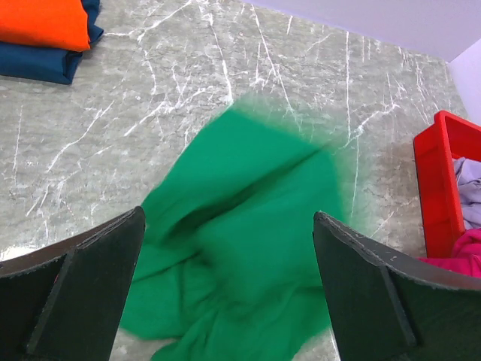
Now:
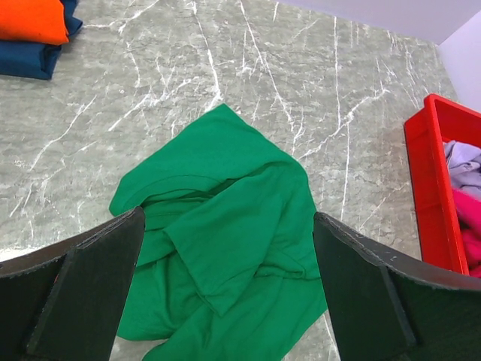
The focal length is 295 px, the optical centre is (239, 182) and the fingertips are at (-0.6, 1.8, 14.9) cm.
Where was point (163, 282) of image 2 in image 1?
[177, 286]
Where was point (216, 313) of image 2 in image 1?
[225, 318]
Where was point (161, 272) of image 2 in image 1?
[175, 276]
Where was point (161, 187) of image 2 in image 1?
[175, 192]
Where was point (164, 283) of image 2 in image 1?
[177, 286]
